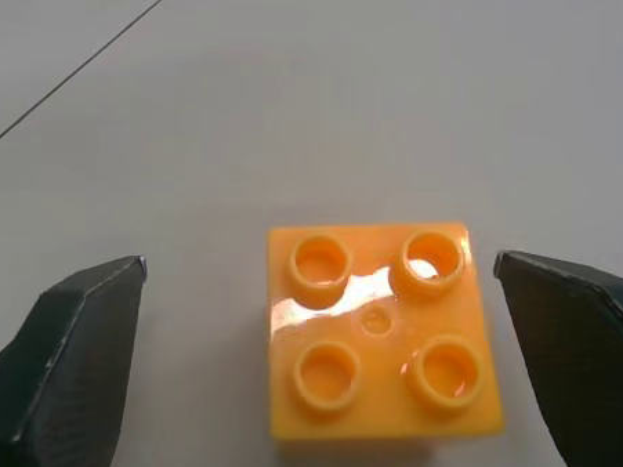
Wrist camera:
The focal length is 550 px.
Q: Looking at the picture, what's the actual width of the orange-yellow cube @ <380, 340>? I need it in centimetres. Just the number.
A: 3.4
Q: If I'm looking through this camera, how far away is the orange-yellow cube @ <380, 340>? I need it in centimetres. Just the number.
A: 8.5
